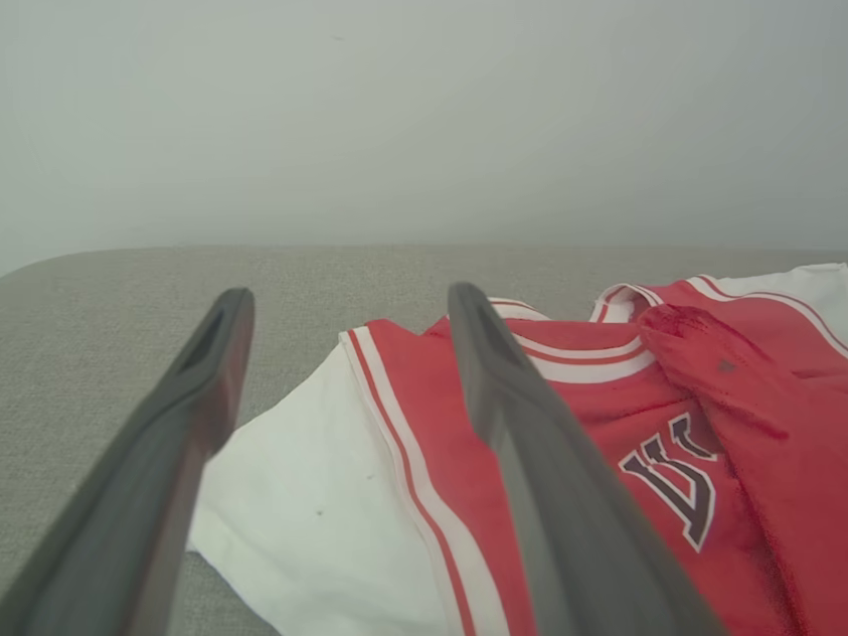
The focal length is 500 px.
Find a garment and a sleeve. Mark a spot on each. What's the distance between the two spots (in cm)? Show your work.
Garment: at (352, 519), depth ~ 21.4 cm
Sleeve: at (303, 529), depth ~ 21.4 cm
Difference in the image plane ~ 2.2 cm
Depth difference = 21.4 - 21.4 = 0.0 cm
Straight-line distance = sqrt(difference in the image plane**2 + depth difference**2) = sqrt(2.2**2 + 0.0**2) = 2.2 cm
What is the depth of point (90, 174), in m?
0.593
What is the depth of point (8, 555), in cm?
20.7
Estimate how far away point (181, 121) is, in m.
0.559
